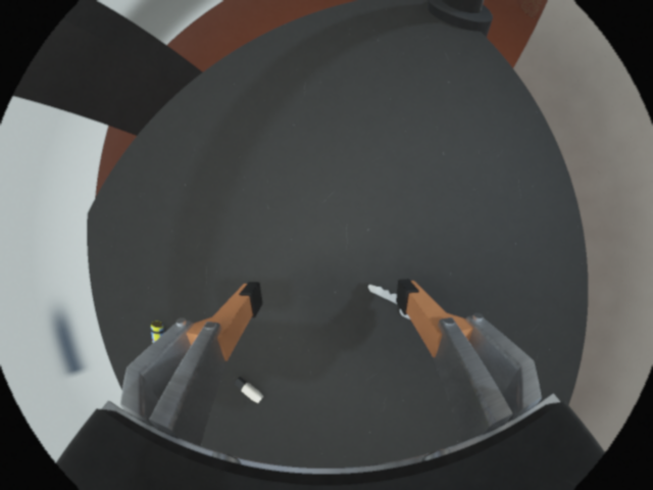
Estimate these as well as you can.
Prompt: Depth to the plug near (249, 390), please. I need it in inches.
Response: 7.5

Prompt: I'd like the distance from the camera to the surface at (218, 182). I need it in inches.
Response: 8.2

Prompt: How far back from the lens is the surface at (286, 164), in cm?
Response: 18.6

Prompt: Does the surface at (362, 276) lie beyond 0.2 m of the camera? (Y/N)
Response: N

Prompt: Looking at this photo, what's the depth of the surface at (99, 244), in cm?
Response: 35.1

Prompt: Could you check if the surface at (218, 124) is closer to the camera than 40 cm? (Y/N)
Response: Y

